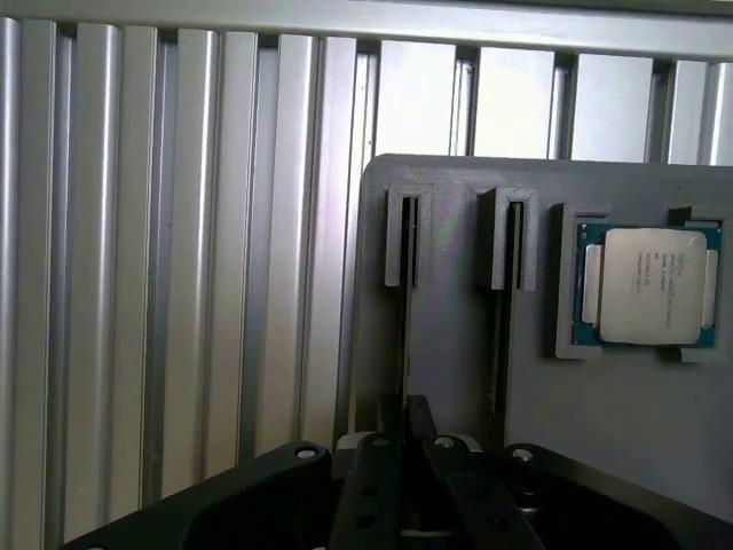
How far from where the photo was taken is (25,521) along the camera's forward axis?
18.5 centimetres

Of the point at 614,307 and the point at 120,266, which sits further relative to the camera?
the point at 120,266

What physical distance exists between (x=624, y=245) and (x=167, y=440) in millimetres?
193

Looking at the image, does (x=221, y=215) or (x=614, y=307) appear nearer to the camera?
(x=614, y=307)

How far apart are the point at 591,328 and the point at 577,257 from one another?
0.087 ft

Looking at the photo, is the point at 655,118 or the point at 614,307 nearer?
the point at 614,307

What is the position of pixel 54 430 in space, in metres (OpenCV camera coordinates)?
(-0.130, 0.063, 0.186)

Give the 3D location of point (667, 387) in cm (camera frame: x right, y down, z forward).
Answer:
(11.9, 4.3, 17.6)

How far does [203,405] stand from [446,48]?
0.575 feet

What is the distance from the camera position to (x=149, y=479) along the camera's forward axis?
186 millimetres

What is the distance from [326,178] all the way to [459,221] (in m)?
0.055

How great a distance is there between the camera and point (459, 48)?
0.180 metres

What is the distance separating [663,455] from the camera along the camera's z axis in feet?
0.583

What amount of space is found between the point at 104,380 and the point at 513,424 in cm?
16.7

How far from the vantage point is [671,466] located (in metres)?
0.178

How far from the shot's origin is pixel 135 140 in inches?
7.11

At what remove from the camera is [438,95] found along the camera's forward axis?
180 millimetres

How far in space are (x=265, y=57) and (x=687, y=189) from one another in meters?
0.175

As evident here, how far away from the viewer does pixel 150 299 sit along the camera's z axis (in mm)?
185

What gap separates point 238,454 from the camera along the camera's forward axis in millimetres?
186

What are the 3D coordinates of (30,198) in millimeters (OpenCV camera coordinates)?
(-136, -33, 181)
